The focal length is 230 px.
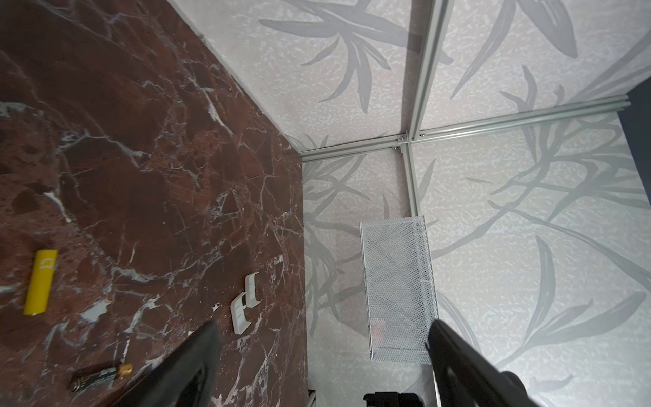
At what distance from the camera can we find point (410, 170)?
73.8 centimetres

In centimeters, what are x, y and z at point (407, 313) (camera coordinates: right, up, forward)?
(23.8, -29.3, 64.8)

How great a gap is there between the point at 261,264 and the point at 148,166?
0.28 meters

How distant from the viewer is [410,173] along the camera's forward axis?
2.415 ft

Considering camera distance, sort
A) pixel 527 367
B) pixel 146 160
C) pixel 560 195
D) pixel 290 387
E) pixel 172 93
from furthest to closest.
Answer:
1. pixel 560 195
2. pixel 527 367
3. pixel 290 387
4. pixel 172 93
5. pixel 146 160

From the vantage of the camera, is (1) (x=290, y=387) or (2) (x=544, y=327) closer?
(1) (x=290, y=387)

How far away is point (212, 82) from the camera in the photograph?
1.274 feet

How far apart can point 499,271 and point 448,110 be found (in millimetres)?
456

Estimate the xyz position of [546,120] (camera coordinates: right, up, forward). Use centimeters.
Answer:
(66.4, 22.9, 68.0)

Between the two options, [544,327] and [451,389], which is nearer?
[451,389]

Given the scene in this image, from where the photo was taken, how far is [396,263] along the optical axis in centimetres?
68.4

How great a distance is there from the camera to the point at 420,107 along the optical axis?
588mm

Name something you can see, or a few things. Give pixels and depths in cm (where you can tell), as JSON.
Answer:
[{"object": "black-and-gold battery", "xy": [100, 374], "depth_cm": 19.8}, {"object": "white mesh basket", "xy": [397, 293]}, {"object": "yellow battery", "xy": [40, 282]}]

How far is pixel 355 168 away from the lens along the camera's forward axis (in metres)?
0.82

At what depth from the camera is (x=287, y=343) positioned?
56.9cm

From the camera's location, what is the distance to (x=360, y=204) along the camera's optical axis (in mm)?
789

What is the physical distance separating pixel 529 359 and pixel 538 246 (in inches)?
11.00

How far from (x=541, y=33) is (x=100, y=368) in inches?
31.97
